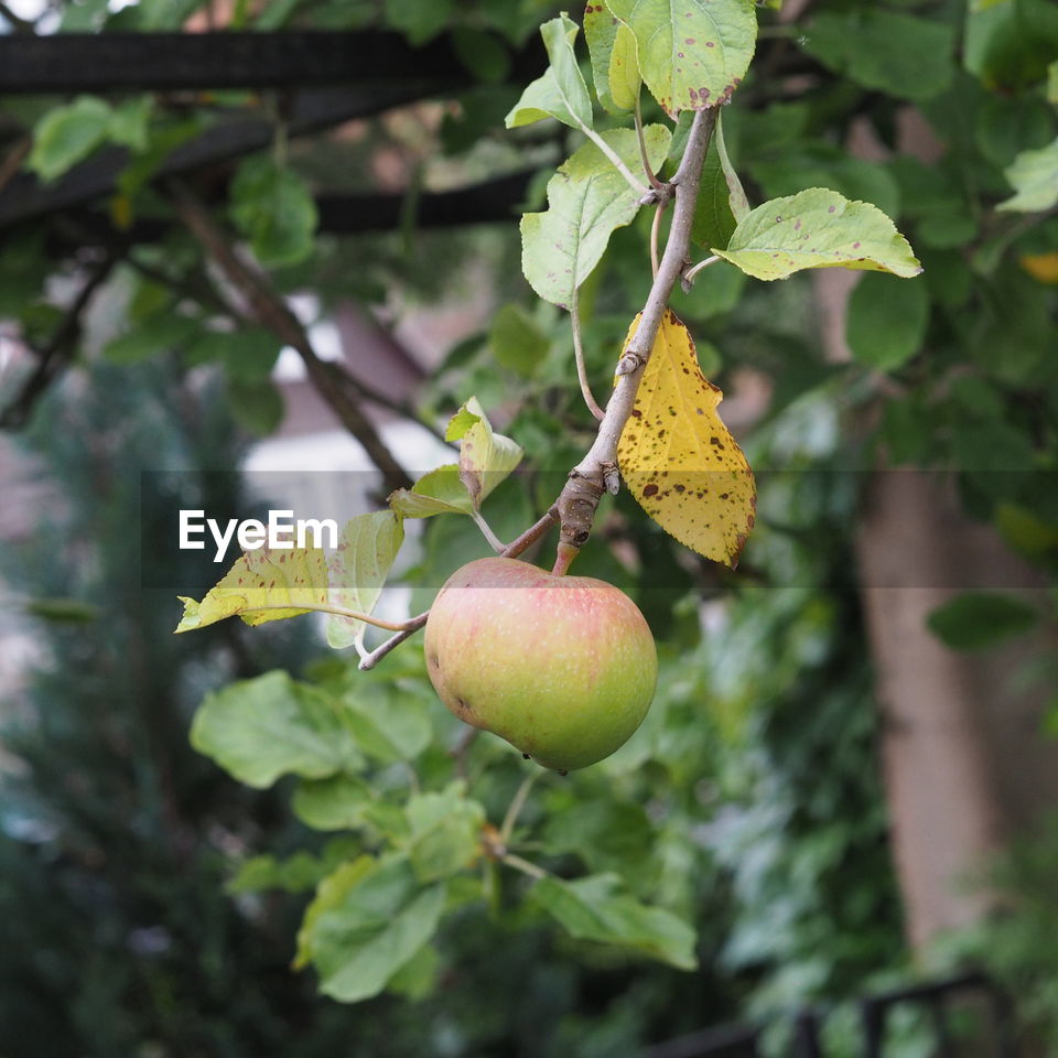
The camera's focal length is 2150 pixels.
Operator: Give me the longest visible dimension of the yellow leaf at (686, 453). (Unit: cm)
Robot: 8.3 centimeters
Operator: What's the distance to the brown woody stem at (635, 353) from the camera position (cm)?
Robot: 65.3 centimeters
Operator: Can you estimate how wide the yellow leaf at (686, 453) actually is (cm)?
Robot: 3.8 centimeters
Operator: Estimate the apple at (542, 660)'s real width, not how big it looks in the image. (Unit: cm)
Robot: 7.4 centimeters
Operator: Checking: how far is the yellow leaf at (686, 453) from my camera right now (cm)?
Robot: 69.5 centimeters
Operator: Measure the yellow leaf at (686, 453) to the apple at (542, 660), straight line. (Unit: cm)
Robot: 8.6 centimeters
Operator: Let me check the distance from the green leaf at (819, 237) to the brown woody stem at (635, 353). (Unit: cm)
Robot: 8.2 centimeters
